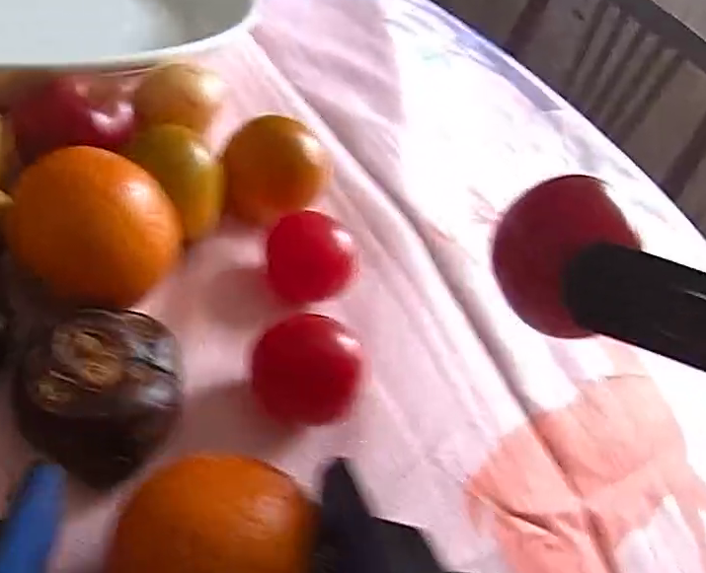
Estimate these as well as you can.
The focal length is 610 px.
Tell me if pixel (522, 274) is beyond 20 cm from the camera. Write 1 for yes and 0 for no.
0

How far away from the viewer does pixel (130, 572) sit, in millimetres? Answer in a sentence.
Seen from the camera, pixel (130, 572) lies at a depth of 88 mm.

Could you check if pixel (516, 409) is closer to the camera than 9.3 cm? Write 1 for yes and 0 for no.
0

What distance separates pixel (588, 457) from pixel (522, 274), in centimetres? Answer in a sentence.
Between pixel (588, 457) and pixel (522, 274), the distance is 9.6 cm.

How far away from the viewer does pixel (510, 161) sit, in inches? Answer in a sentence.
The estimated depth of pixel (510, 161) from the camera is 12.8 in.

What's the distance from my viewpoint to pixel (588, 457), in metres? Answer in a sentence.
The camera sees pixel (588, 457) at a depth of 0.195 m.

